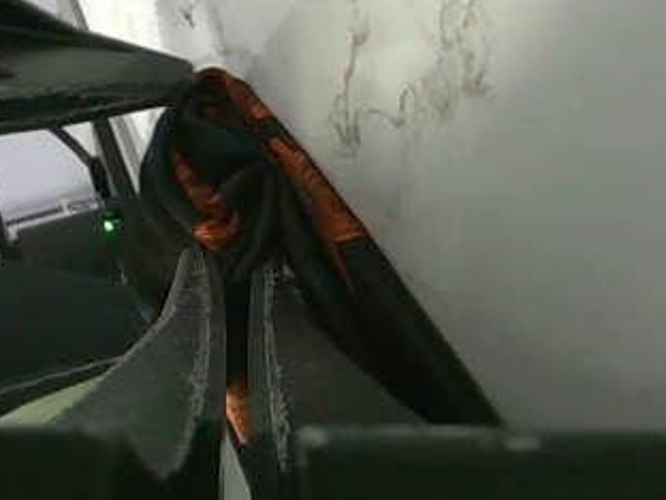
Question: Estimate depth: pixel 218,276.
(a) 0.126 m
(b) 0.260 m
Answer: a

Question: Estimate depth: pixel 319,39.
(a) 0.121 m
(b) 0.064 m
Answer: a

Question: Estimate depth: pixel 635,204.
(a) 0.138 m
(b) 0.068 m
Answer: b

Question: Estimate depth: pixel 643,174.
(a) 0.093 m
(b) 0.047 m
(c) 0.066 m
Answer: c

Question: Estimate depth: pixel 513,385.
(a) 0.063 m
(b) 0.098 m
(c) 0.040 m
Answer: b

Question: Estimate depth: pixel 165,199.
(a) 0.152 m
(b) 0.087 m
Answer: a

